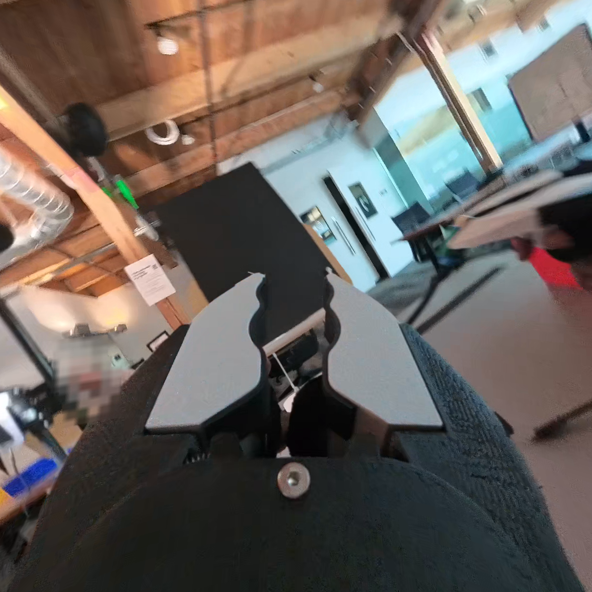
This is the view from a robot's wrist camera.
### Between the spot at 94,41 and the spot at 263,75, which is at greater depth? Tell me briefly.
It would be the spot at 263,75.

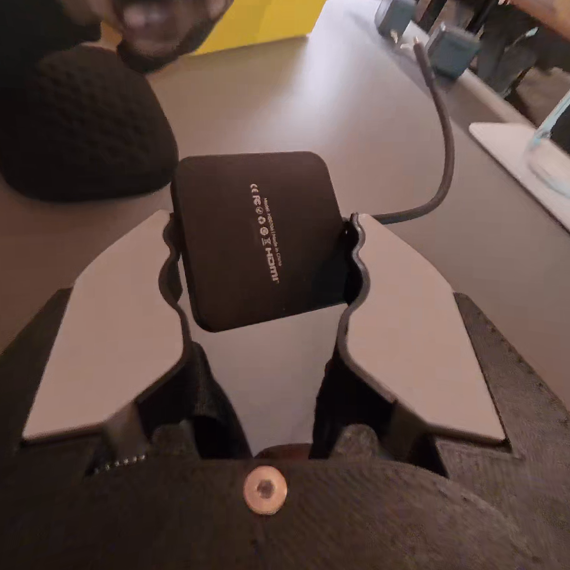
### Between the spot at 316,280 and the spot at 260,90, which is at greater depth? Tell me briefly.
It would be the spot at 260,90.

